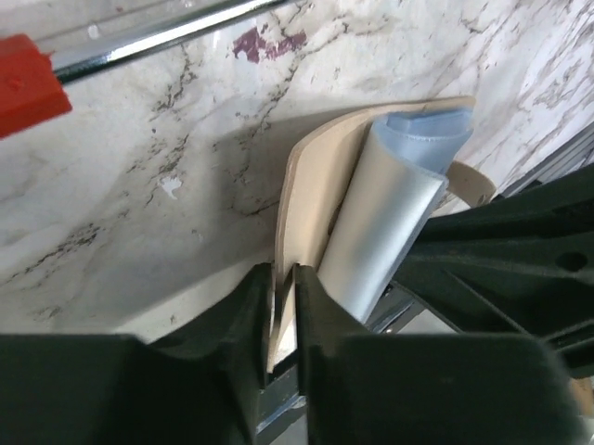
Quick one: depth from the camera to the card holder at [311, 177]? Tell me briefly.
13.7 cm, roughly.
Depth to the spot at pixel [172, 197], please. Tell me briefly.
Maybe 11.2 cm.
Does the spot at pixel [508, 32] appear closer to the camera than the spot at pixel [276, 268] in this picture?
No.
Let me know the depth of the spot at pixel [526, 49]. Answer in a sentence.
It's roughly 21.7 cm from the lens.
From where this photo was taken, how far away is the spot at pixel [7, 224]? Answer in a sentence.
I'd say 8.6 cm.
